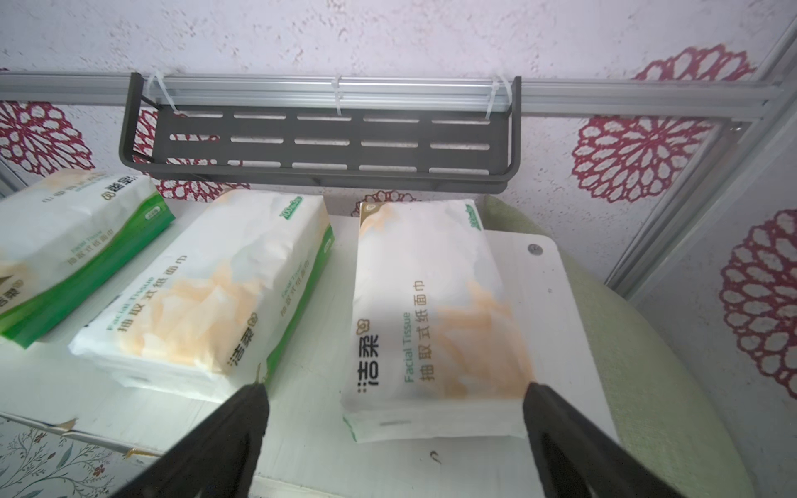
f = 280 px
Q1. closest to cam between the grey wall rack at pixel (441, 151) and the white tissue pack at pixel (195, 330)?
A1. That's the white tissue pack.

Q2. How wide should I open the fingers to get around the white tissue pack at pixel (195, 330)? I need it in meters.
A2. About 0.096 meters.

